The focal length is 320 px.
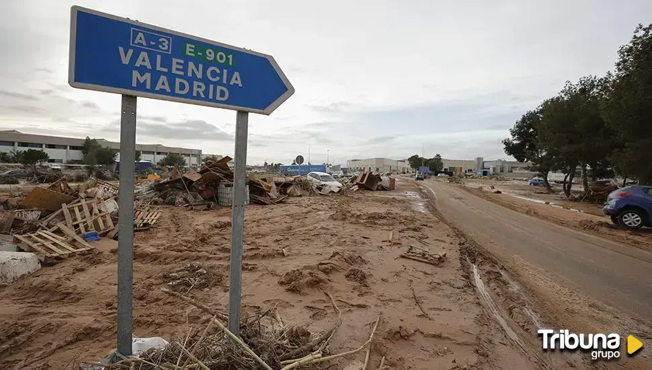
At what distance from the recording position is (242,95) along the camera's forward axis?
2.28m

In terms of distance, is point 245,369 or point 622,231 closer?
point 245,369

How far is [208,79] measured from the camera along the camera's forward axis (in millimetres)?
2148

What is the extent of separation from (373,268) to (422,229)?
4.37m

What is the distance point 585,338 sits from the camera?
3.65 metres

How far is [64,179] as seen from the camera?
1004 cm

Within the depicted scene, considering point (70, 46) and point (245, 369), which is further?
point (245, 369)

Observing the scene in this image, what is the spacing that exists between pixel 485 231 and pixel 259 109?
9571 millimetres

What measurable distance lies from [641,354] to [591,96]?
24905 mm

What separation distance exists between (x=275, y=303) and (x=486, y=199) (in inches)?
771

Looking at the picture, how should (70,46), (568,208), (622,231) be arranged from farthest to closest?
(568,208) > (622,231) > (70,46)

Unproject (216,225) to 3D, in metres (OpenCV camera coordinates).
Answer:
(-3.45, 1.26, 9.98)

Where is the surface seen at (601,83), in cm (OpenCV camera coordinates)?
(1890, -698, 2162)

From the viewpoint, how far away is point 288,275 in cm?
516

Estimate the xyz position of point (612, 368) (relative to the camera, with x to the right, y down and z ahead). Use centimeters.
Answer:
(286, 183, 314)

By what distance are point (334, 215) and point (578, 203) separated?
1847cm

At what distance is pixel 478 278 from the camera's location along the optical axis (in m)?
5.58

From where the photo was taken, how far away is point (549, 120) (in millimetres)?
23766

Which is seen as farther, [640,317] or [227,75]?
[640,317]

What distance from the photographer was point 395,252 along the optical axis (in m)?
6.90

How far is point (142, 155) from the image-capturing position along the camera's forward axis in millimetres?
72812

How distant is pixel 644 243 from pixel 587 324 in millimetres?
6945

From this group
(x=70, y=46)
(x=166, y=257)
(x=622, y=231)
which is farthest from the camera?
(x=622, y=231)
